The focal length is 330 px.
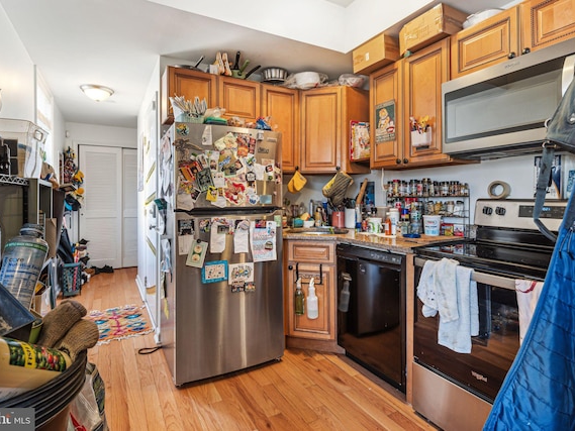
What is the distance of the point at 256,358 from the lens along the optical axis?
7.62 ft

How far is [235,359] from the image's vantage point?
225 centimetres

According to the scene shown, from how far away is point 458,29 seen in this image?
6.86 ft

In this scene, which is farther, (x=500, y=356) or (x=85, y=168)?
(x=85, y=168)

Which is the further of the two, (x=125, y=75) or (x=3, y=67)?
(x=125, y=75)

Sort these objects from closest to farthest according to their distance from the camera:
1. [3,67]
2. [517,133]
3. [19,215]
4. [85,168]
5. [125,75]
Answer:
[19,215]
[517,133]
[3,67]
[125,75]
[85,168]

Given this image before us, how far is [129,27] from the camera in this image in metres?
2.33

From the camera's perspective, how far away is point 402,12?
2.23 m

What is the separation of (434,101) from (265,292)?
173 cm

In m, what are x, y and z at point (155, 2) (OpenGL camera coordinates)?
(-0.82, 1.31, -2.02)

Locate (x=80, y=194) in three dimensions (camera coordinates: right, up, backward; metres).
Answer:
(-3.18, 0.33, -5.04)

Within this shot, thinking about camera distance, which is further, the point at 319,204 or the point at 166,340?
the point at 319,204

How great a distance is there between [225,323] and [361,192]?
1629mm

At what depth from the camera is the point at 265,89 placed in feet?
9.33

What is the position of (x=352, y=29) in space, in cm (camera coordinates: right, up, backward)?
(52, 150, -264)

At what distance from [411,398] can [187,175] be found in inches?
73.9

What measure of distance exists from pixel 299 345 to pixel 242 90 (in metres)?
2.15

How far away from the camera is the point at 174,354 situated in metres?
2.10

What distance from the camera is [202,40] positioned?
8.18 ft

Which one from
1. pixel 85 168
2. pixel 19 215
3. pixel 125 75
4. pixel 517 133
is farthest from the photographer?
pixel 85 168

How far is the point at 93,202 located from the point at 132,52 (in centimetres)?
340

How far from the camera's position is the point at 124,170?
5.57 meters

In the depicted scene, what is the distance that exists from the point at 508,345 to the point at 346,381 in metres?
1.06
